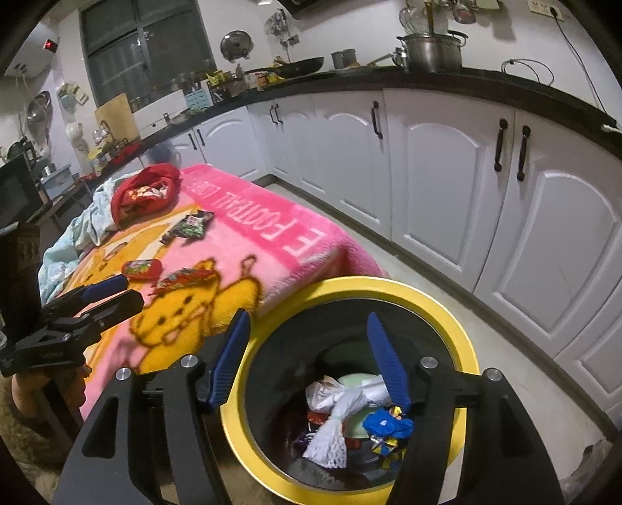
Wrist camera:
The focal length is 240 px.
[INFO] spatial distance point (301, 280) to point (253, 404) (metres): 0.17
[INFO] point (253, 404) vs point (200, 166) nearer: point (253, 404)
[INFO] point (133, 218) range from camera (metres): 0.56
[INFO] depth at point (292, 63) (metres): 1.01
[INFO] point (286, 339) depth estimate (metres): 0.31
